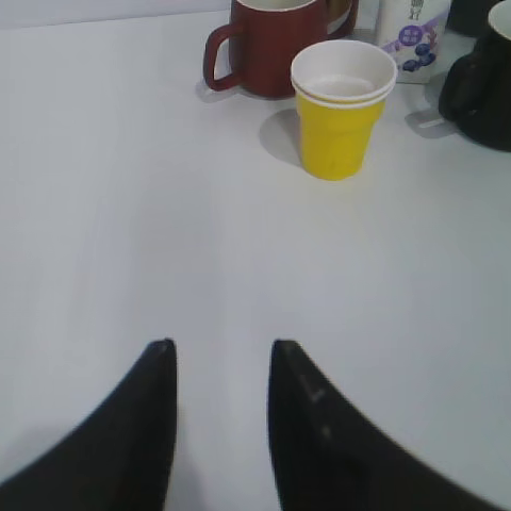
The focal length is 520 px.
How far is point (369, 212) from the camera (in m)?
0.380
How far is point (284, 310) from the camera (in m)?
0.329
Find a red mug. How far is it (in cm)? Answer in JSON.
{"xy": [268, 31], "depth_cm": 43.7}
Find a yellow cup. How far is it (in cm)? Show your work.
Position in the image: (342, 79)
Opposite edges: (344, 40), (344, 178)
Apparent size = 178 - 40 = 138 px
Physical size ~ 10.0 cm
Distance from the camera = focal length * physical size / apparent size = 520 * 10.0 / 138 = 37.7 cm
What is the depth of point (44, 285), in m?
0.357
